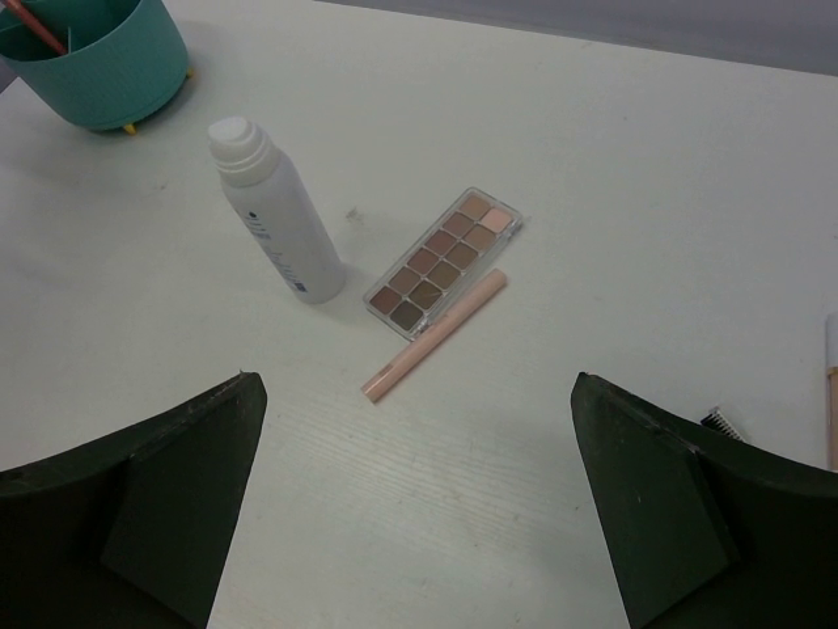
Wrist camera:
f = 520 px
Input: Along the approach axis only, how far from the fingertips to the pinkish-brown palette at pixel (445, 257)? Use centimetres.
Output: Approximately 20.3 centimetres
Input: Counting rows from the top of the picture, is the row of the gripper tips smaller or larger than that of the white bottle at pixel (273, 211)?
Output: Larger
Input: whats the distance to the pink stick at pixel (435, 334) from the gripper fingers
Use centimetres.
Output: Approximately 20.7 centimetres
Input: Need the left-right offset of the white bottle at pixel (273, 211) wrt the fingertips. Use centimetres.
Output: Left 8.3 centimetres
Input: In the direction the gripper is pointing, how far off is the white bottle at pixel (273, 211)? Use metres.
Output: Approximately 0.156 metres
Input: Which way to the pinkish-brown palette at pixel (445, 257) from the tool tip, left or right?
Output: Right
